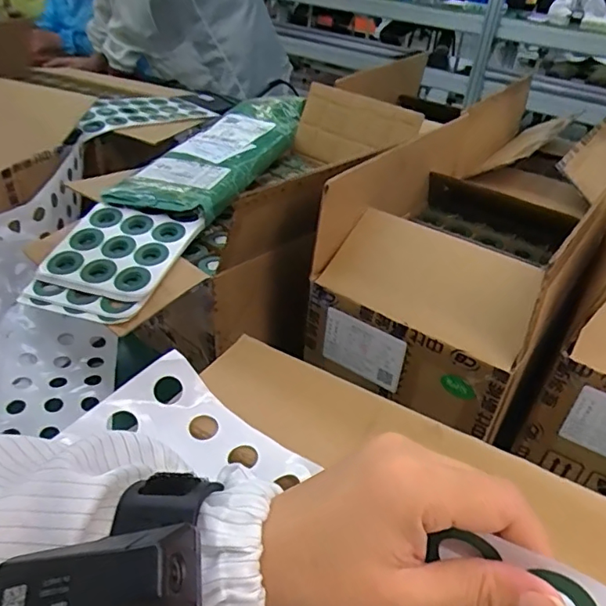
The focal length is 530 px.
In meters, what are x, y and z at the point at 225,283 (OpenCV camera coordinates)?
(-0.073, -0.018, 0.496)

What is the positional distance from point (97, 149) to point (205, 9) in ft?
2.628

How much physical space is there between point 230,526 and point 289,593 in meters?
0.033

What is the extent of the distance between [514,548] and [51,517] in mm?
174

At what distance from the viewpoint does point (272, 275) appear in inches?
21.78

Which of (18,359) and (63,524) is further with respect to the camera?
(18,359)

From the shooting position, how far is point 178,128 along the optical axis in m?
0.799

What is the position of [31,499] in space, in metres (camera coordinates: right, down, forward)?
(-0.103, 0.075, 0.202)

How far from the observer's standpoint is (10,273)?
602 mm

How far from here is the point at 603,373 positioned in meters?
0.413

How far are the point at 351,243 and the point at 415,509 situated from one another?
33.0 centimetres

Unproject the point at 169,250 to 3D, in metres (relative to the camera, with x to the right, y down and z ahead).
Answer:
(-0.124, -0.048, 0.492)

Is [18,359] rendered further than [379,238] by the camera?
Yes

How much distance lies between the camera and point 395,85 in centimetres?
85.1

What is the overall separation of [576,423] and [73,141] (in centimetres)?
66.4

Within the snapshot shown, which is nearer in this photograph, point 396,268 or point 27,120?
point 396,268

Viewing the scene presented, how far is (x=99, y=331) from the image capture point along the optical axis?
0.617 meters

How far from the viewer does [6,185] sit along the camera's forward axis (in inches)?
24.05

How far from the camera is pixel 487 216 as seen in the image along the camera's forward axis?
0.614 m

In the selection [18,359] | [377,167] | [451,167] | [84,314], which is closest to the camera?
[84,314]

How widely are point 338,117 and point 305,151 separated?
92 mm

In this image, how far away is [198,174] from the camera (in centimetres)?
59.0

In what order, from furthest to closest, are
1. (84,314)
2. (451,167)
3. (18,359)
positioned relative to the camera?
(451,167) → (18,359) → (84,314)
